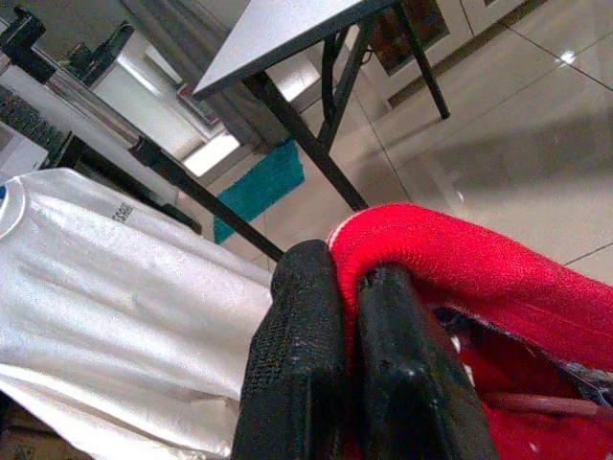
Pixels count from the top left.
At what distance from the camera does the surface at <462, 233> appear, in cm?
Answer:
8.4 cm
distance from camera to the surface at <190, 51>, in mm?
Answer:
1385 mm
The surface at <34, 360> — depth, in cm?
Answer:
34.7 cm
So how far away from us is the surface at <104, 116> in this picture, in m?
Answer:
0.488 m
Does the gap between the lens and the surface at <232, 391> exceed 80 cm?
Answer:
No
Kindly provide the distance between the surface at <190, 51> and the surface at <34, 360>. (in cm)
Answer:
130.3 cm
